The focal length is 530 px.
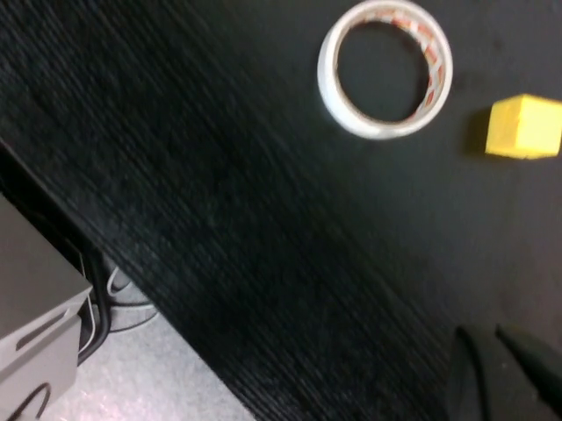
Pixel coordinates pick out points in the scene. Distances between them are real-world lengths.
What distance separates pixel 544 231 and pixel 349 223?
0.569 ft

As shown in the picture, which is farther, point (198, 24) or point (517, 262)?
point (517, 262)

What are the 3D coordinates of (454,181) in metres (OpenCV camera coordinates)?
(0.141, -0.027, 0.417)

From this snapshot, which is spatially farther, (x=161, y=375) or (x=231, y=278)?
(x=161, y=375)

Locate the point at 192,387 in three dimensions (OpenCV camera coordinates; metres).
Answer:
(-0.194, 0.409, 1.275)

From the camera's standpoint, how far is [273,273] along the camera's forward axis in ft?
1.236

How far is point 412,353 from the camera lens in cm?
41.1

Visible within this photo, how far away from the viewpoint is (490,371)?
92mm

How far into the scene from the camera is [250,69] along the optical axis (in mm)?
368

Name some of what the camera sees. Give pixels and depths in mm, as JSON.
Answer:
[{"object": "tape roll", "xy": [385, 69], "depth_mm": 401}]

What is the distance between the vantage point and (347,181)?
0.390m

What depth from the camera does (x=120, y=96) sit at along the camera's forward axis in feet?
1.134

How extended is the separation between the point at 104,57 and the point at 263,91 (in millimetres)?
107

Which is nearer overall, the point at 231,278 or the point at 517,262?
the point at 231,278

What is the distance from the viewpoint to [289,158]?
377 mm

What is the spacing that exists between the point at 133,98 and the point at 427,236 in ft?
0.780

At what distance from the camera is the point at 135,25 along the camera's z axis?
0.346m

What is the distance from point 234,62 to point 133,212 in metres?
0.123
